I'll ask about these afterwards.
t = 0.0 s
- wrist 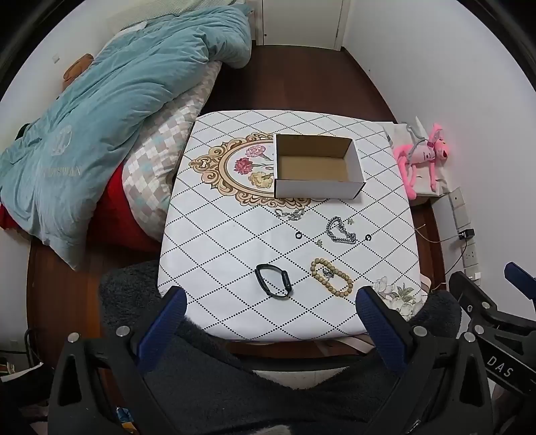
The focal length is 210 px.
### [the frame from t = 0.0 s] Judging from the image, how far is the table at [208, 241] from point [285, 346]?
52.8 cm

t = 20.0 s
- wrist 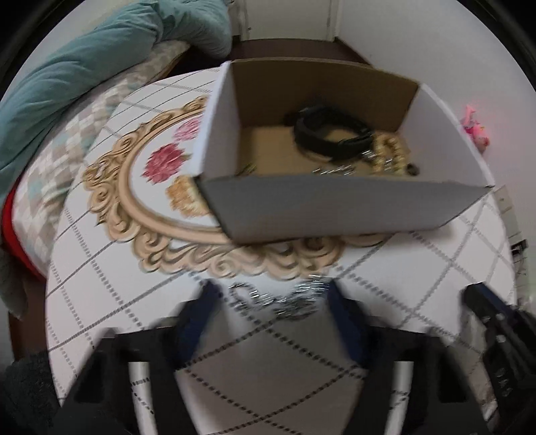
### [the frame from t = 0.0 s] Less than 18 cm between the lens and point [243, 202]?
No

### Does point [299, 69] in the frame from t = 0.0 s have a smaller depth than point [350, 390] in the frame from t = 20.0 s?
No

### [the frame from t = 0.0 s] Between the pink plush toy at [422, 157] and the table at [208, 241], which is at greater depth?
The pink plush toy

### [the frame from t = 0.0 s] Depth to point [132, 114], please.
36.4 cm

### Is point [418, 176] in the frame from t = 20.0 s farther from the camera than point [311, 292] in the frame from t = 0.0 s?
No

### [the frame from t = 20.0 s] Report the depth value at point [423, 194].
8.4 cm

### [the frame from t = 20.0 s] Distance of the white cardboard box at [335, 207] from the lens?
9.8 cm

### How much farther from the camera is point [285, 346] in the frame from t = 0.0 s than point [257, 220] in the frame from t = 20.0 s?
56.2 cm

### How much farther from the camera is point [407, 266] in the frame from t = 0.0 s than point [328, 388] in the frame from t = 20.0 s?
27.7 cm

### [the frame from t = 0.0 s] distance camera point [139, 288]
30.4 cm

